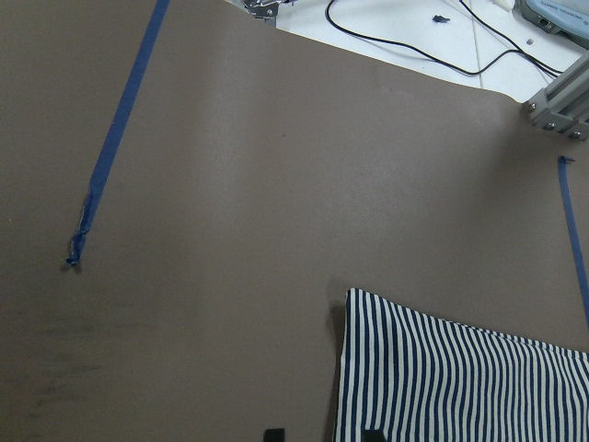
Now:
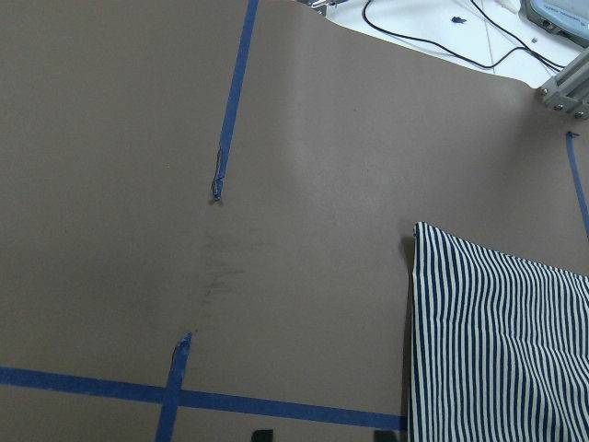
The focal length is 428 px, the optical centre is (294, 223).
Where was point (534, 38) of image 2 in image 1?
[529, 39]
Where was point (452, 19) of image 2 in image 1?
[433, 18]
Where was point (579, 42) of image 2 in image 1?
[581, 44]
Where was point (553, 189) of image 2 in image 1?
[539, 232]
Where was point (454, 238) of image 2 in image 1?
[398, 307]
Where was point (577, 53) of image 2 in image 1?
[577, 57]
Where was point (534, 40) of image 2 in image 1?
[529, 42]
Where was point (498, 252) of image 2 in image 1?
[458, 325]
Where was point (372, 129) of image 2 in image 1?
[304, 160]
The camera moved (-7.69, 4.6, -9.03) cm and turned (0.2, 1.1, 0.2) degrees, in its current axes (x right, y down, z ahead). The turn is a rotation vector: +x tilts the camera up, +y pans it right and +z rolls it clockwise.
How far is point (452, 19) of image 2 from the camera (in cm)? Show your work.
In image 1: (433, 18)
Lens distortion: small
With the camera's turn undone = (433, 18) rotated by (-0.2, -1.1, -0.2) degrees = (423, 21)
Disparity in x = 423 - 452 = -29 px
Pixels from centre = 423 - 294 = 129 px
Depth = (focal length * move right - pixels from centre * move ahead) / disparity = (428 * (-7.69) - 129 * (-9.03)) / (-29) = (-3291.32 - (-1164.87)) / (-29) = -2126.45 / (-29) = 73.3 cm
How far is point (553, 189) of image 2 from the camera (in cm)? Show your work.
In image 1: (539, 232)
Lens distortion: small
With the camera's turn undone = (539, 232) rotated by (-0.2, -1.1, -0.2) degrees = (528, 233)
Disparity in y = 233 - 189 = 44 px
Pixels from centre = 233 - 223 = 10 px
Depth = (focal length * move down - pixels from centre * move ahead) / disparity = (428 * 4.6 - 10 * (-9.03)) / 44 = (1968.8 - (-90.3)) / 44 = 2059.1 / 44 = 46.8 cm
